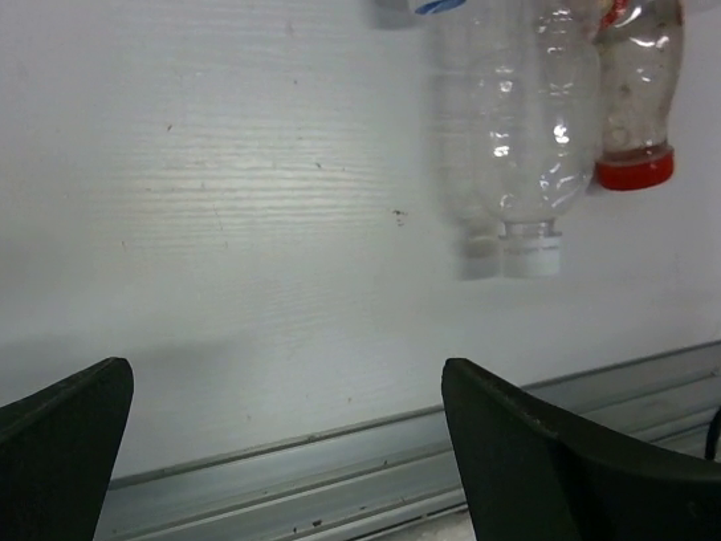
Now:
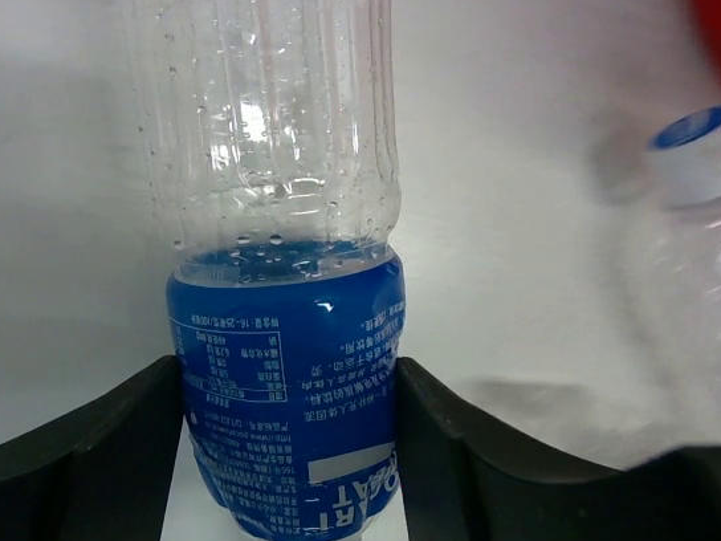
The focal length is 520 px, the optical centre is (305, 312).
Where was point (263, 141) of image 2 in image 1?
out of view
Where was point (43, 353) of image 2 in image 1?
out of view
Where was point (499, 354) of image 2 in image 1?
out of view
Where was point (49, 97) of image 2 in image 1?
out of view
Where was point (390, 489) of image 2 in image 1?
moved
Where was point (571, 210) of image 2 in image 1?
out of view
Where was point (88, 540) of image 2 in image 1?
on the gripper
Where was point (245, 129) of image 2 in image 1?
out of view
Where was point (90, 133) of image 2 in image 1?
out of view
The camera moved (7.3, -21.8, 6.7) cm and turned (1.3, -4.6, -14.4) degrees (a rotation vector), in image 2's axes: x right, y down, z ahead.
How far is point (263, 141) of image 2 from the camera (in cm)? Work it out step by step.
Match in image 1: out of view, so can't triangulate
Estimated depth ≈ 12.9 cm
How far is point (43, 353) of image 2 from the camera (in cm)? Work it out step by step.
Match in image 1: out of view, so can't triangulate
Estimated depth ≈ 14.7 cm
